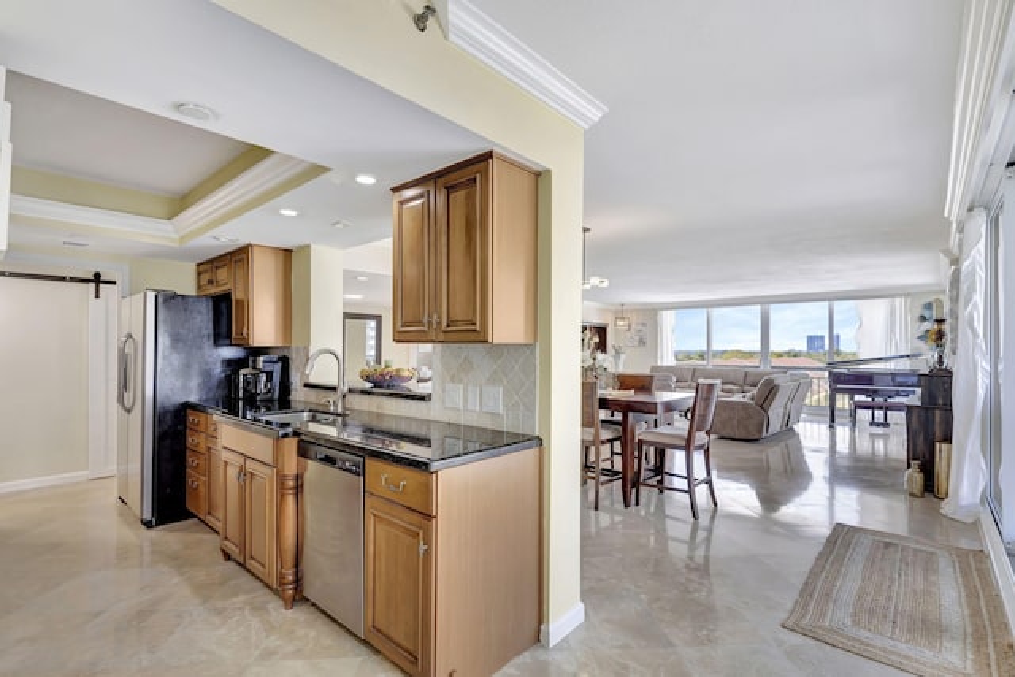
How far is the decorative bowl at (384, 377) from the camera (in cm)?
331.4
